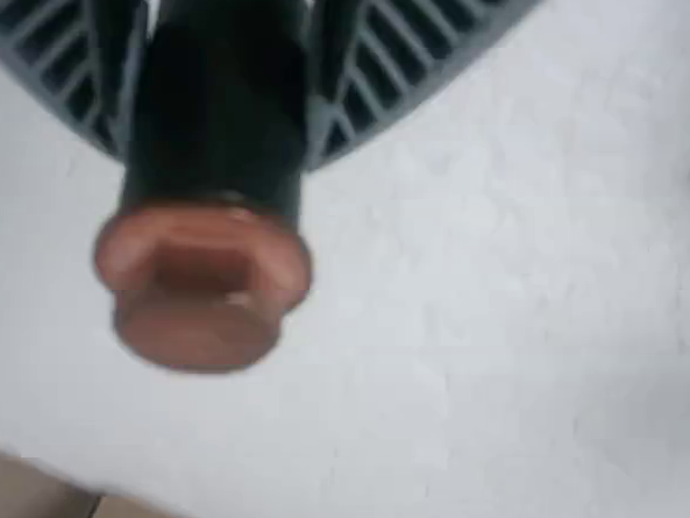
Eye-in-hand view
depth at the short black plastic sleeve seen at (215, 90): 101 mm.
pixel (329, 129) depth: 110 mm.
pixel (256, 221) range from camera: 93 mm.
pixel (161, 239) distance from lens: 93 mm.
